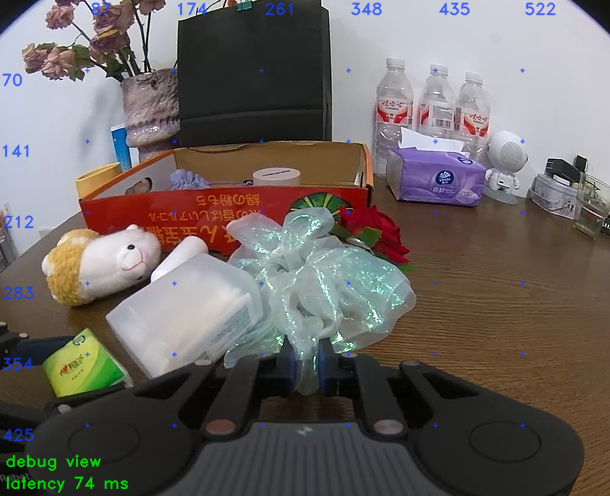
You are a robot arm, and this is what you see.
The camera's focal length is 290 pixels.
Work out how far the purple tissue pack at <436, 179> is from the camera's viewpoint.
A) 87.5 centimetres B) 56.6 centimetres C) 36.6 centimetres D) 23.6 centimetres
C)
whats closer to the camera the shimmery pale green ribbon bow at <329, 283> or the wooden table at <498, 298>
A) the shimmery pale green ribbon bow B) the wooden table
A)
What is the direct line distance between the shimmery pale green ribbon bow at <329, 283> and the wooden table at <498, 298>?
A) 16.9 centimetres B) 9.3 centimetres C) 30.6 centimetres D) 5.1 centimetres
A)
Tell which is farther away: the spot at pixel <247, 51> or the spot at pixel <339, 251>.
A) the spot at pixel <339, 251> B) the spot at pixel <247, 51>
B)
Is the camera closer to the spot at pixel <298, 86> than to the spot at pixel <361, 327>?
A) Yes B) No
B)
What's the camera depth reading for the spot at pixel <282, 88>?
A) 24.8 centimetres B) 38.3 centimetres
B)
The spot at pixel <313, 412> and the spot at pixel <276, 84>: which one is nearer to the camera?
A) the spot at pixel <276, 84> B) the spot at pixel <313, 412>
B)
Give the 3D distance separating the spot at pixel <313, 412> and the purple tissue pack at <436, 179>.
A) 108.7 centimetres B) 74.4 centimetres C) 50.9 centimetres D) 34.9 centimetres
D)
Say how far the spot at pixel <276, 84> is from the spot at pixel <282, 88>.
1.1 centimetres
